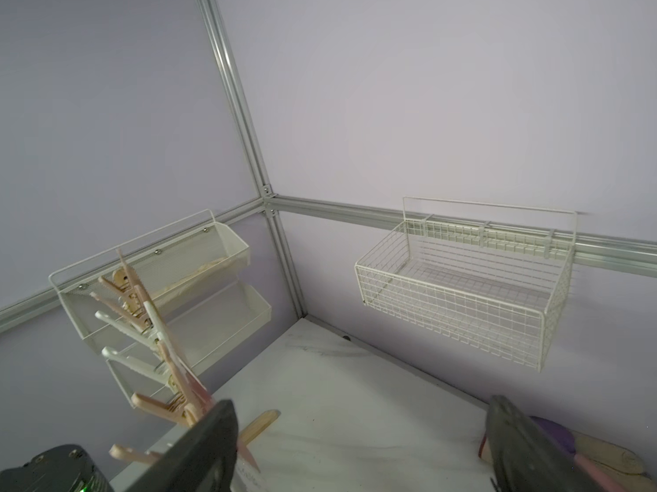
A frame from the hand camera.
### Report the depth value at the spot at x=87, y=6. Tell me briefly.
It's about 596mm away.

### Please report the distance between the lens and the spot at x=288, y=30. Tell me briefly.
590mm, roughly.

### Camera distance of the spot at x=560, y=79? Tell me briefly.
The camera is 320mm from the spot at x=560, y=79.

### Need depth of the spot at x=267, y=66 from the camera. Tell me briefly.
The spot at x=267, y=66 sits about 680mm away.

